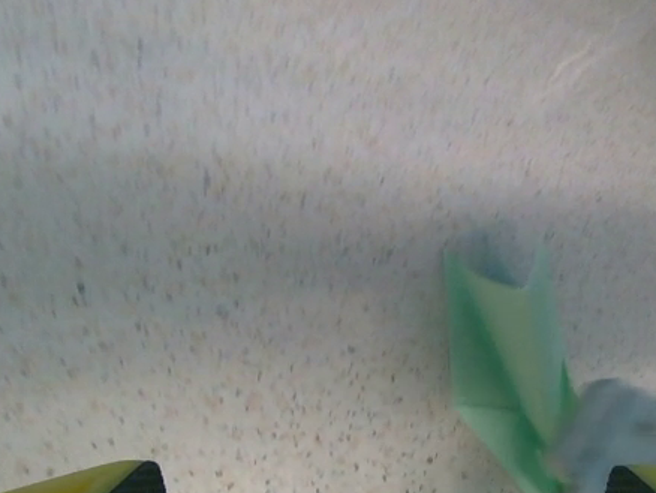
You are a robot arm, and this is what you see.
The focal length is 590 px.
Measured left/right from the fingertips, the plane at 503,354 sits 7.6 cm right.
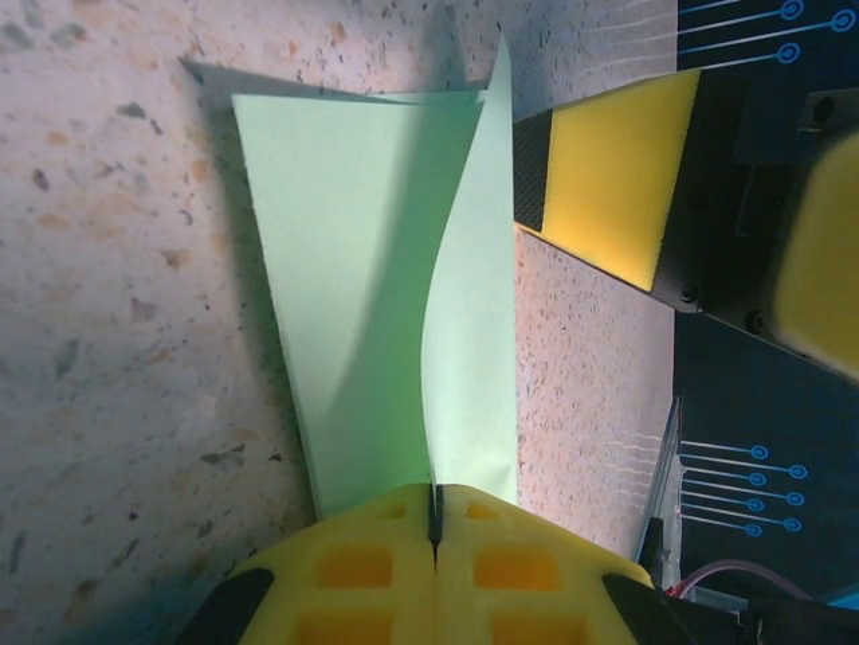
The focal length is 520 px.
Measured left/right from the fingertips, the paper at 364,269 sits 1.3 cm left.
